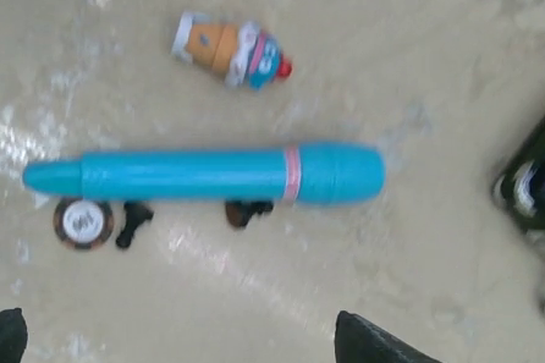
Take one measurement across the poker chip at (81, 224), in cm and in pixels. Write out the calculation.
True size ≈ 3.8 cm
Edges: (54, 224), (113, 224)
Size in pixels = 113 - 54 = 59 px
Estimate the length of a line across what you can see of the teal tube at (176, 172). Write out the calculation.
True size ≈ 23.3 cm
Edges: (25, 172), (384, 172)
Size in pixels = 384 - 25 = 359 px
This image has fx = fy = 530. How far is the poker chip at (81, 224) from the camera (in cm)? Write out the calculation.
Depth = focal length * true size / size in pixels = 530 * 3.8 / 59 = 34.1 cm
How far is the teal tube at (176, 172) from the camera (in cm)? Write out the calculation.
Depth = focal length * true size / size in pixels = 530 * 23.3 / 359 = 34.4 cm
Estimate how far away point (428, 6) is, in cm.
40.0
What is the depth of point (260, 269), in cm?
38.3
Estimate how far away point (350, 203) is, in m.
0.36
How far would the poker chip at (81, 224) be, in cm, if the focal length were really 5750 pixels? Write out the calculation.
Depth = focal length * true size / size in pixels = 5750 * 3.8 / 59 = 370.3 cm
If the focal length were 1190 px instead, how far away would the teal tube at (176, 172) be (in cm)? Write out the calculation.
Depth = focal length * true size / size in pixels = 1190 * 23.3 / 359 = 77.2 cm
